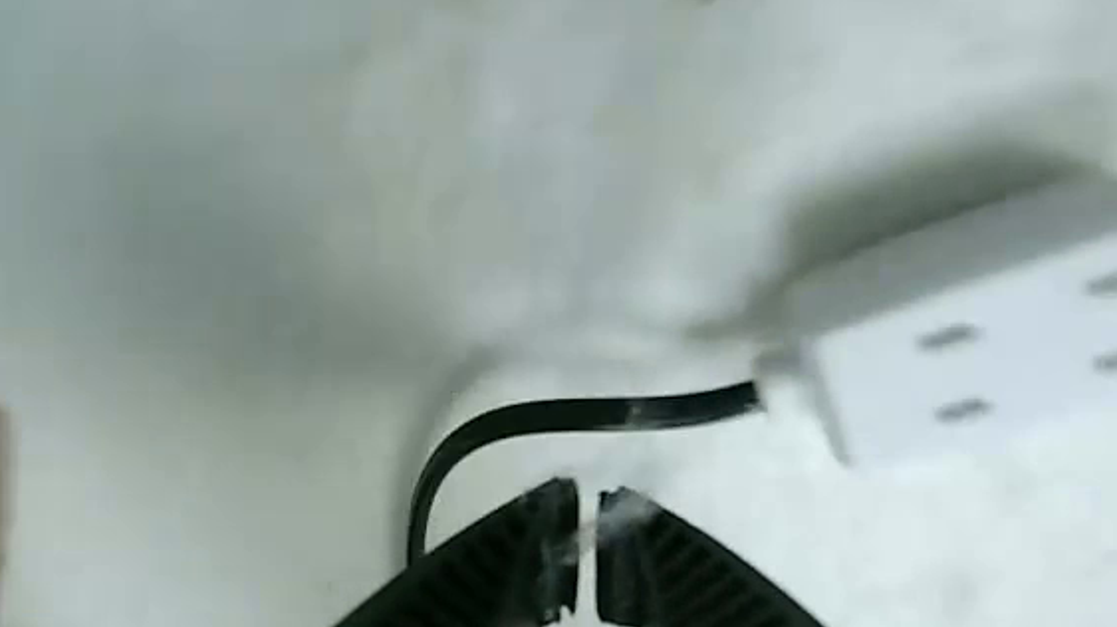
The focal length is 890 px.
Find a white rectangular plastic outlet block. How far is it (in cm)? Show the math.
Position in the image: (992, 342)
Opposite edges: (937, 223), (1014, 437)
Size in pixels = √((1014 - 937)² + (437 - 223)²) = 227 px
Actual size ≈ 3.3 cm
Depth = focal length · actual size / size in pixels = 890 · 3.3 / 227 = 12.9 cm
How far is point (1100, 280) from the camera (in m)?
0.118
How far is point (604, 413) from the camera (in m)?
0.147
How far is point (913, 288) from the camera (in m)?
0.124
